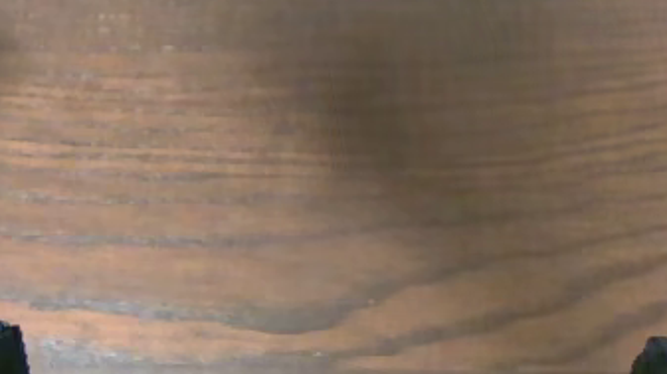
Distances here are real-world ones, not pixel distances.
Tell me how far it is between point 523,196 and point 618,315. Approximately 2.6 inches.
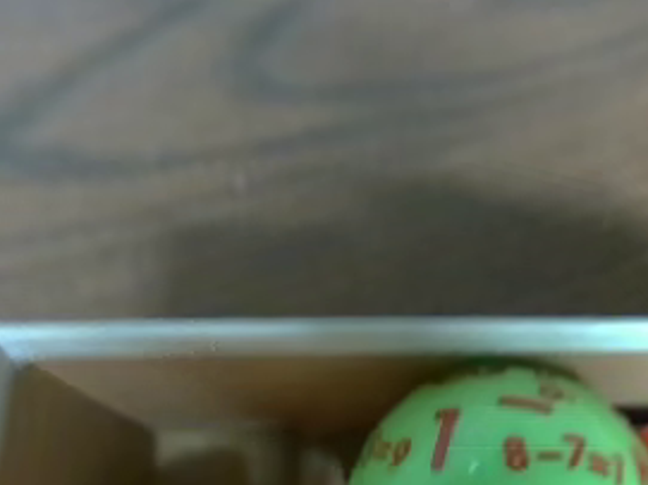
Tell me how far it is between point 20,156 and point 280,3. Approximately 4.3 inches.
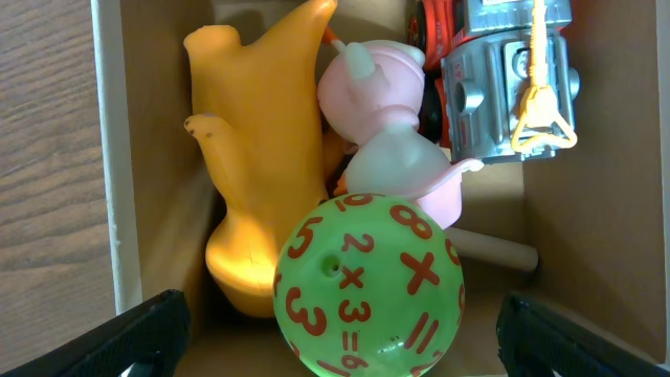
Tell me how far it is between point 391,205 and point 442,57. Approximately 3.6 inches.
